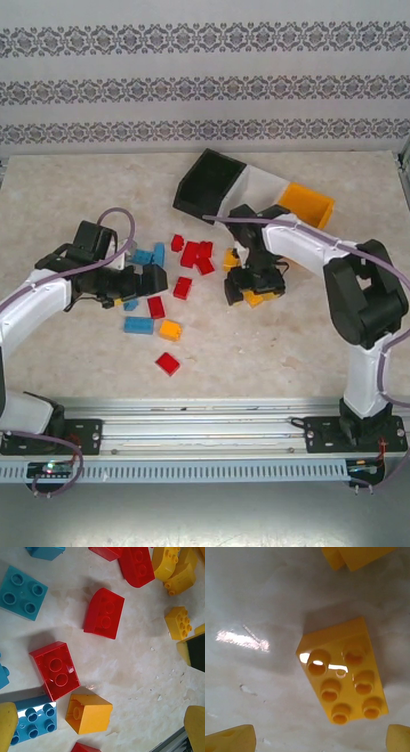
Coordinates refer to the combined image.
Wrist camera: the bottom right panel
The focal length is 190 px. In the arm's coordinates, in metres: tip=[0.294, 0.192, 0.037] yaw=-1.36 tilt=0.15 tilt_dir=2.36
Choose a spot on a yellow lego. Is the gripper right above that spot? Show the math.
Yellow lego: pixel (343, 673)
Spot straight below the gripper: (322, 719)
Gap right in the image ≈ 0.009 m
Gap up in the image ≈ 0.031 m
Image right, in the arm's axes = (cos(yaw), sin(yaw)) = (cos(-1.36), sin(-1.36)) = (0.209, -0.978)
Image up, in the arm's axes = (-sin(yaw), cos(yaw)) = (0.978, 0.209)
Move = gap right × image right + gap up × image up = 0.009 × (0.209, -0.978) + 0.031 × (0.978, 0.209) = (0.032, -0.002) m
Goal = tip + move = (0.294, 0.192) + (0.032, -0.002) = (0.326, 0.190) m
Distance to move = √(0.032² + (-0.002)²) = 0.032 m
Lined up (within 0.02 m)? 0.032 ≥ 0.02, so no
